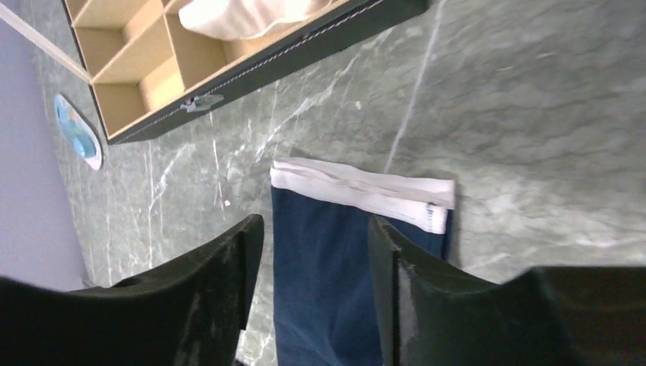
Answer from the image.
Tell me the distance between the camera and the wooden box seen at [169, 72]. I need it in millimetres.
Answer: 324 millimetres
How far do I need to slide sideways to line up with the wooden box seen at [169, 72] in millimetres?
Answer: Left: 152 millimetres
Along the approach axis only, how far from the fingertips to the cloth seen at [328, 196] in millimetres?
Answer: 63 millimetres
Where is the cloth seen at [328, 196] left-right relative to the gripper fingers, and how far in millimetres?
Answer: Right: 5 millimetres
